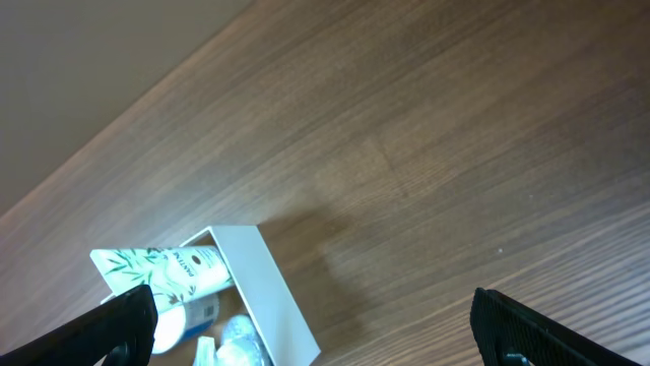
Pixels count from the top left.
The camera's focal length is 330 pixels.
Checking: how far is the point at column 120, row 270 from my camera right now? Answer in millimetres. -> Close to 270mm.
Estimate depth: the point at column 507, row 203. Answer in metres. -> It's about 0.366m away.
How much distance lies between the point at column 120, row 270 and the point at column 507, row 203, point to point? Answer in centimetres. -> 38.9cm or so.
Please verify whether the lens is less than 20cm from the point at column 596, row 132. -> no
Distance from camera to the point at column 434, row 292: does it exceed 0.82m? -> no
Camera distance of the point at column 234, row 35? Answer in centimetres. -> Roughly 51.7cm.
